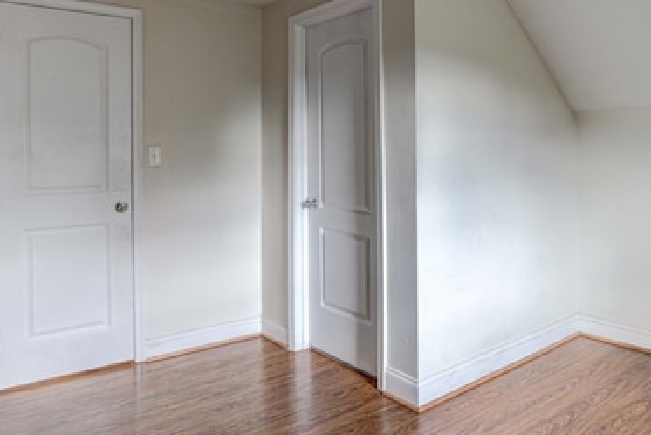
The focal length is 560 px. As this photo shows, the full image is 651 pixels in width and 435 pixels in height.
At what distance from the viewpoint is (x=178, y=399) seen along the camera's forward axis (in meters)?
2.81

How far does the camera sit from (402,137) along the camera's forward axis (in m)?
2.62

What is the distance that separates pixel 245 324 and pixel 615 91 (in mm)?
2674

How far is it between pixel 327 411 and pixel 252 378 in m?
0.55

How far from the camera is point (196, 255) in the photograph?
135 inches

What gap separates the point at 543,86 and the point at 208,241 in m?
2.24

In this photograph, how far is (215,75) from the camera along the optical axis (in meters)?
3.39

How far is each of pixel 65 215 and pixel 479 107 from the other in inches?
88.7

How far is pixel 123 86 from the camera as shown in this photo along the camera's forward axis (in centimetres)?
306

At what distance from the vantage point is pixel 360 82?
2921mm

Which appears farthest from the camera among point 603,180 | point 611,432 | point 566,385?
point 603,180

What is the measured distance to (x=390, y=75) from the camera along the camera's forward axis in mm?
2644

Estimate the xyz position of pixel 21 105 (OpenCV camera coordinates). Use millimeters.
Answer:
(-1537, -570, 2772)

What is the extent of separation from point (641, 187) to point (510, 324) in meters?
1.15

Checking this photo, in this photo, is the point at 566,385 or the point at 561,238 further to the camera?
the point at 561,238

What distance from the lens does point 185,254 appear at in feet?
11.1

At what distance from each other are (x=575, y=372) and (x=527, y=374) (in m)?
0.25

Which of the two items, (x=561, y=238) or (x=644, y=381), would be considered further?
(x=561, y=238)

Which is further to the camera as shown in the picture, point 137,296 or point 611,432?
point 137,296

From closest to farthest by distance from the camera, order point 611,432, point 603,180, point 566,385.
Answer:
point 611,432 → point 566,385 → point 603,180

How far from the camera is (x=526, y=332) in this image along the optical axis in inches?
128

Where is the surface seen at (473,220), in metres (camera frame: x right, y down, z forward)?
(0.76, 0.01, 2.87)

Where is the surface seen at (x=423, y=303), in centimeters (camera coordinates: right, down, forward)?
(46, 39, 266)
